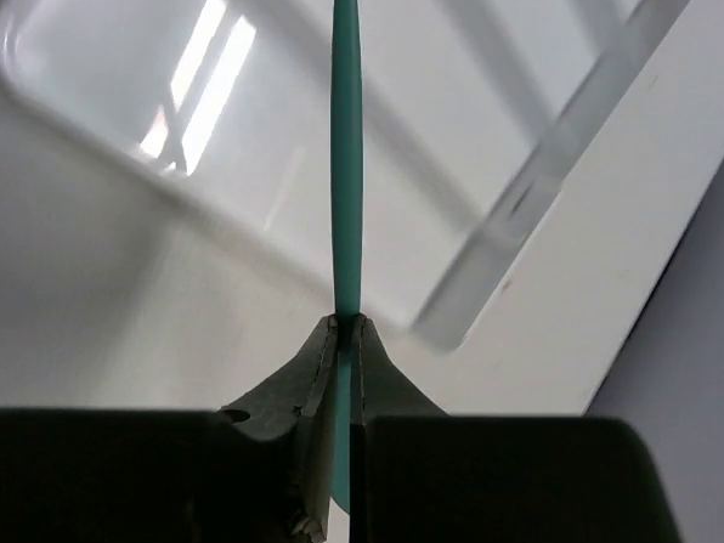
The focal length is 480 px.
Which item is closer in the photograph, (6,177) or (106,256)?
(6,177)

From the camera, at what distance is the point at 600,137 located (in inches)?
14.71

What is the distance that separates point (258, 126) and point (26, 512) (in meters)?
0.225

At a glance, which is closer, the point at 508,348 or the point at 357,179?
the point at 357,179

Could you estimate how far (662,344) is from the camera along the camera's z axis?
0.506 metres

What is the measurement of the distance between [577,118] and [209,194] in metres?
0.254

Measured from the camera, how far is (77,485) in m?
0.031

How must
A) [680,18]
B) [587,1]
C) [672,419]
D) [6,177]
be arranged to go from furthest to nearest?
[672,419] > [680,18] > [587,1] > [6,177]

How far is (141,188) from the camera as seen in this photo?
21.9cm

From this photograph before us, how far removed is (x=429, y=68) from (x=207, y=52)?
12.4 cm

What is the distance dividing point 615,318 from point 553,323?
101 mm

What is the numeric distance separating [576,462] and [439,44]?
0.914 feet

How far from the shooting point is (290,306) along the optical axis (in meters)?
0.280

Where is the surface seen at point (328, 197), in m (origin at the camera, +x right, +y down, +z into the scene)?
(-0.019, -0.041, 0.268)

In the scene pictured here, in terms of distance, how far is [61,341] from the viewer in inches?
8.73

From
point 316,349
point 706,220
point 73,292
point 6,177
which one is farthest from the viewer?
point 706,220

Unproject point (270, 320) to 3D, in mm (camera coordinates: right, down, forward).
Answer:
(-53, 28, 276)

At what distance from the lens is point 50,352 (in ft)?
0.725

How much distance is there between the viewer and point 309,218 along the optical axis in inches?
10.48

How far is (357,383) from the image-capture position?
0.308 ft

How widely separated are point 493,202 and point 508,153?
0.111ft

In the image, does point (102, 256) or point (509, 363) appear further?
point (509, 363)

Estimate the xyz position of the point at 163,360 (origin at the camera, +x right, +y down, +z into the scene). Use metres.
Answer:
(-0.105, 0.047, 0.251)
